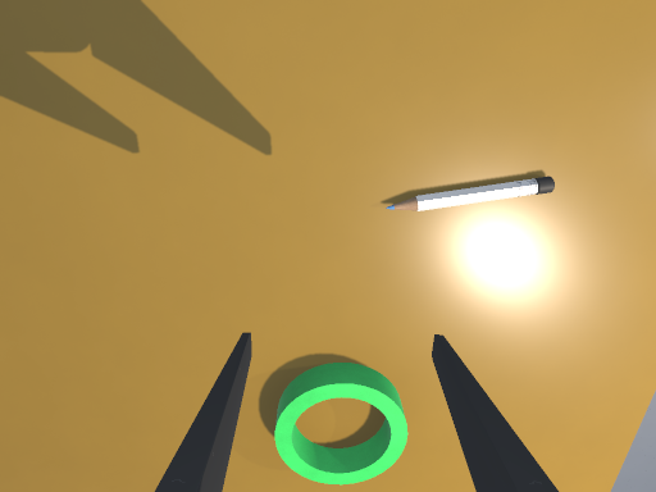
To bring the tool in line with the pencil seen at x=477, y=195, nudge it right.
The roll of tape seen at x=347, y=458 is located 8.8 inches from the end effector's fingertips.
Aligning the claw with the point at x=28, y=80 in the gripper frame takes 7.0 inches to the left and 3.7 inches up.
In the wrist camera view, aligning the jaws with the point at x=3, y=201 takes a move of 8.4 inches to the left and 0.9 inches up.
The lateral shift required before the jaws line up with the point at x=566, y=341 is 7.0 inches to the right.
